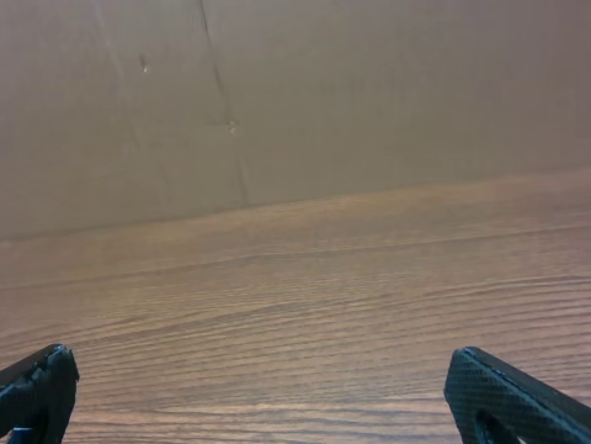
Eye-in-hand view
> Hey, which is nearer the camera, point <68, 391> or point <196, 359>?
Of point <68, 391> and point <196, 359>, nearest the camera position is point <68, 391>.
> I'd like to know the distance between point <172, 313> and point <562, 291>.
A straight line from point <172, 313> to point <562, 291> would be 372 mm long.
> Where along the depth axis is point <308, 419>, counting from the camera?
The distance from the camera to point <308, 419> comes out to 288 mm.
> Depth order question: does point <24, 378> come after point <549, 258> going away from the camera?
no
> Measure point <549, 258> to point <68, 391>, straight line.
The straight-line distance between point <549, 258> and point <68, 391> is 449 mm.
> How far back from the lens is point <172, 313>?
The distance from the camera to point <172, 313> is 420 mm.
